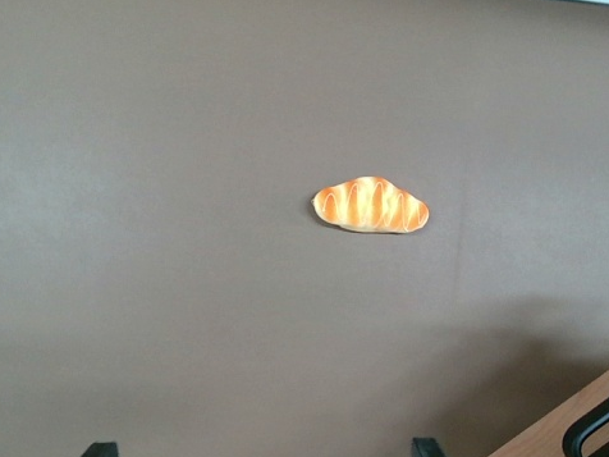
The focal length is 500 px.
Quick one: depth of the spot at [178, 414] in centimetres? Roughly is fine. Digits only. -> 56
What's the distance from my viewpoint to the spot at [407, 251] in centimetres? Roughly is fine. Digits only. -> 59
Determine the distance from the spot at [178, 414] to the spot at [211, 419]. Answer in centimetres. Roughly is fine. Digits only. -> 4
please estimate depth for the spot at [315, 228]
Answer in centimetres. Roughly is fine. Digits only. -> 59
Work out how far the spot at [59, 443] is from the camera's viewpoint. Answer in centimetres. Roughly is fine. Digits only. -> 55
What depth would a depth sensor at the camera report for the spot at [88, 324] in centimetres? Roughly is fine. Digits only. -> 57
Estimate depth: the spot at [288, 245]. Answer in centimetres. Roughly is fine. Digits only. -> 59
